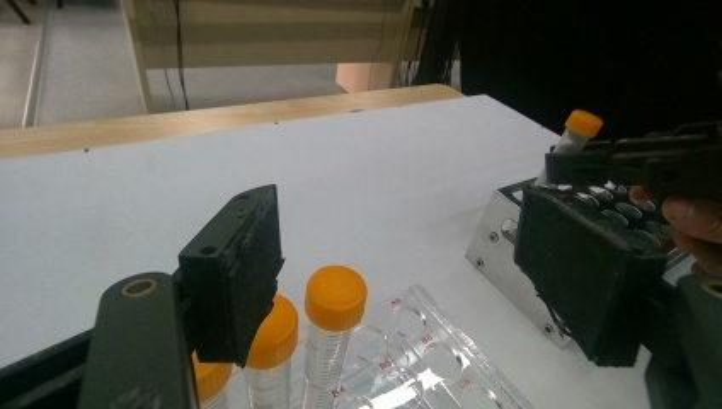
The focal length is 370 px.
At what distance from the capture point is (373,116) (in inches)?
20.34

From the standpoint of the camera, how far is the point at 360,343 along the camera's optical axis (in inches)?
6.51

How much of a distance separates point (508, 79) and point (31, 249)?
1400mm

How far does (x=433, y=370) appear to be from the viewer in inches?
6.32

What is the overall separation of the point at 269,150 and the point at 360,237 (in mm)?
159

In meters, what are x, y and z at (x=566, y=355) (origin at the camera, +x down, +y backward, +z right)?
(0.106, -0.257, 0.145)

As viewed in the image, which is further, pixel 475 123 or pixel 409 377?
pixel 475 123

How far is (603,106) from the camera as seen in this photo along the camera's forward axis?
3.437ft

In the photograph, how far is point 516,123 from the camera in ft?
1.88

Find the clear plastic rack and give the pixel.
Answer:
(426, 358)

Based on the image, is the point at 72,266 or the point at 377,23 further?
the point at 377,23

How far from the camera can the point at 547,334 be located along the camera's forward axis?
0.27m

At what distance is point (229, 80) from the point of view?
2161 millimetres

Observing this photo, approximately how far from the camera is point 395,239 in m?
0.33

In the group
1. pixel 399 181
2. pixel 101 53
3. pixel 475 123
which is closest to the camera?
pixel 399 181

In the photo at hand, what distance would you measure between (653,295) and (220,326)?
8.1cm

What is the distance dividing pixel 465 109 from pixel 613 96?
705mm

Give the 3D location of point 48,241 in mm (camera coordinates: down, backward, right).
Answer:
(27, -266, -226)
